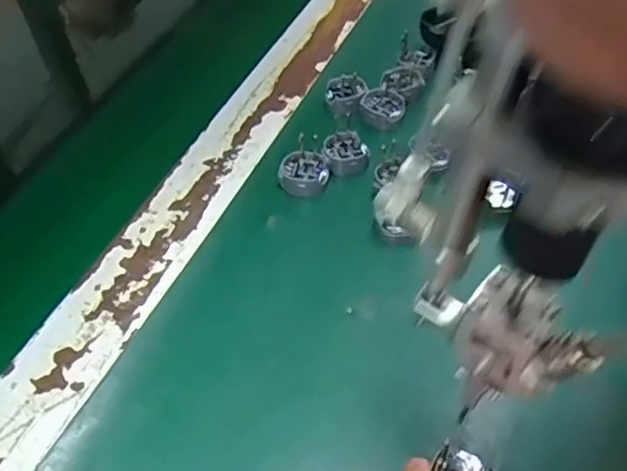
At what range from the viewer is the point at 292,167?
368 millimetres

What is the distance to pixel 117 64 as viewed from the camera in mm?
1365

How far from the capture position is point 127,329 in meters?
0.307

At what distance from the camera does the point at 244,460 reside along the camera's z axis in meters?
0.272

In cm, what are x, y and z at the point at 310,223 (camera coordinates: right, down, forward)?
(-0.2, -0.7, 35.2)

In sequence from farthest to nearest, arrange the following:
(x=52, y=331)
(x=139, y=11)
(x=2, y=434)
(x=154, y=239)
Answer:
(x=139, y=11), (x=154, y=239), (x=52, y=331), (x=2, y=434)

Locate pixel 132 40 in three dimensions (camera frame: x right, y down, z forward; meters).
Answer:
(-0.397, -0.426, 1.363)

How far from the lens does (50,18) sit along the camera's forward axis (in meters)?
0.834

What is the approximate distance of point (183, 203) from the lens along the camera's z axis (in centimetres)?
36.5

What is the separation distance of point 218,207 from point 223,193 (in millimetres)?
13

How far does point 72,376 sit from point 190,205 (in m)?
0.118

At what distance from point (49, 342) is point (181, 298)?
6.6 cm

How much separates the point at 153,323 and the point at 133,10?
3.930ft

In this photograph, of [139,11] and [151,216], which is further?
[139,11]

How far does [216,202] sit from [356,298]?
106mm

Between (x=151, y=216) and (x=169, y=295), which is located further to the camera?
(x=151, y=216)

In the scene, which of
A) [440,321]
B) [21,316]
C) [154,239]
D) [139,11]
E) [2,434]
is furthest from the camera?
[139,11]

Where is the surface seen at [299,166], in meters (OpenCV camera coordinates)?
(-0.009, -0.041, 0.368)

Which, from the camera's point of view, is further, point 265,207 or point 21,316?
point 21,316

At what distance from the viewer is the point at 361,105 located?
40.4 cm

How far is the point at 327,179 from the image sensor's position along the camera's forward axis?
0.362 meters

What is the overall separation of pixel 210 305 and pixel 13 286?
1.658ft

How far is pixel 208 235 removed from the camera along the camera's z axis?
34.4 cm
